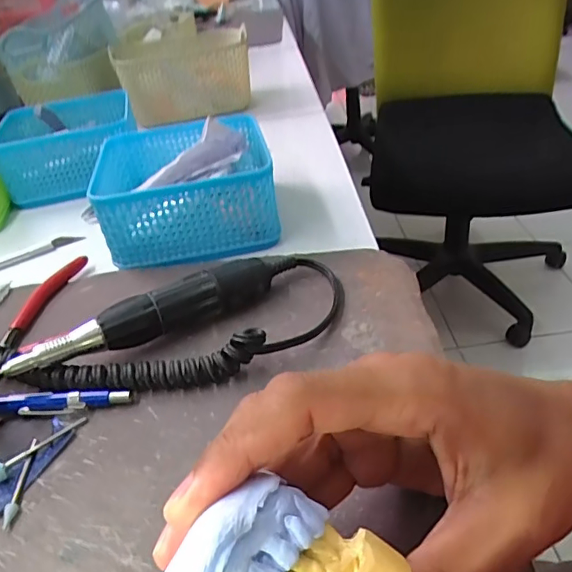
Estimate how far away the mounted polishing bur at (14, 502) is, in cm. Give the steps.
Opposite edges: (30, 456), (4, 531)
True size ≈ 3.7 cm
Size in pixels = sqrt((30 - 4)^2 + (531 - 456)^2) = 79 px
Focal length ≈ 520 px
Depth = focal length * true size / size in pixels = 520 * 3.7 / 79 = 24.4 cm
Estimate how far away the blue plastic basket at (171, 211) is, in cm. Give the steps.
Opposite edges: (90, 204), (273, 173)
True size ≈ 14.9 cm
Size in pixels = sqrt((273 - 90)^2 + (204 - 173)^2) = 186 px
Depth = focal length * true size / size in pixels = 520 * 14.9 / 186 = 41.7 cm
